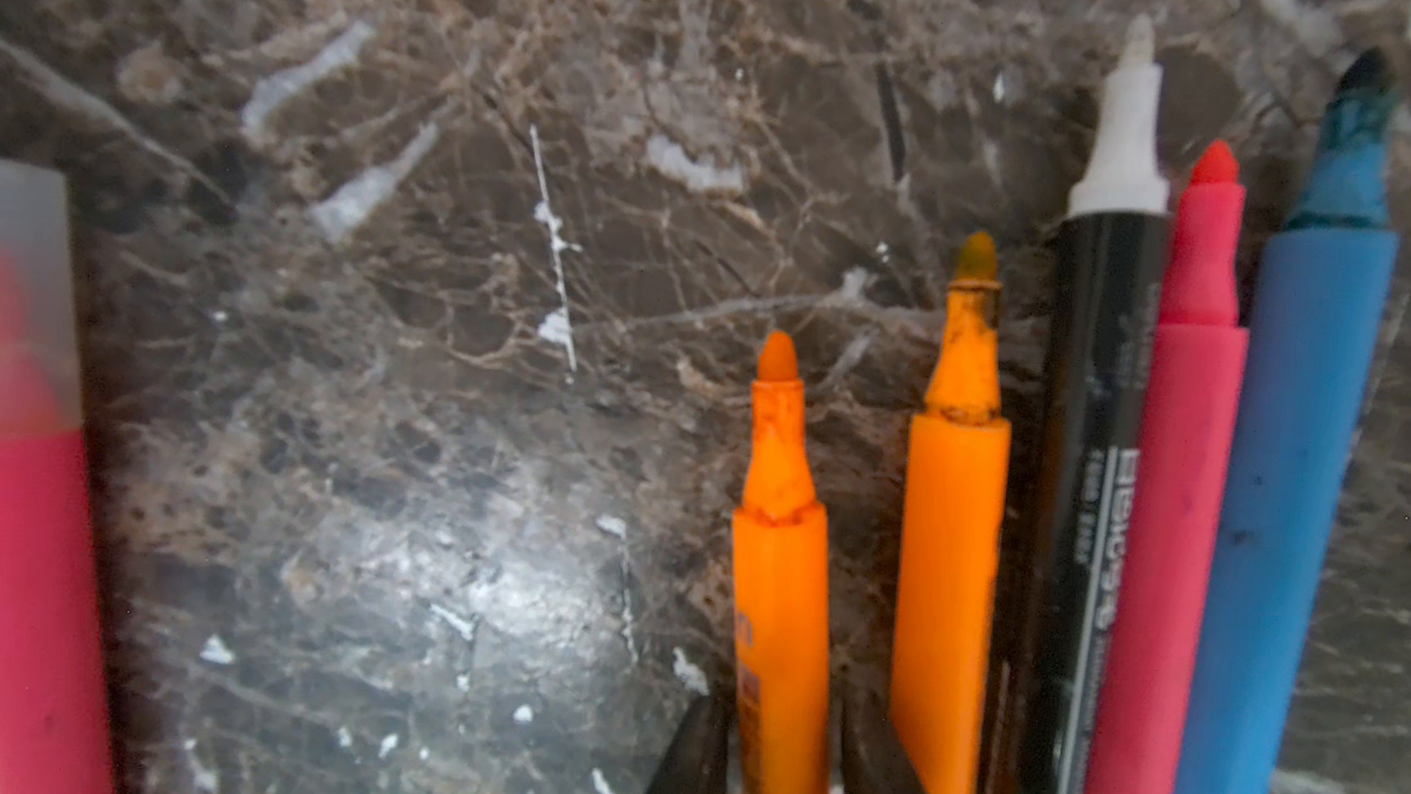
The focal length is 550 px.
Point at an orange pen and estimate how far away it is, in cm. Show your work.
Position in the image: (777, 524)
Opposite edges: (735, 618), (828, 617)
Size in the image = √((828 - 735)² + (618 - 617)²) = 93 px
True size ≈ 1.4 cm
Distance from the camera = focal length × true size / size in the image = 550 × 1.4 / 93 = 8.3 cm
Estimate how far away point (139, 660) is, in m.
0.092
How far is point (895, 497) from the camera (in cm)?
9.5
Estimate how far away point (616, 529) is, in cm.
9.4
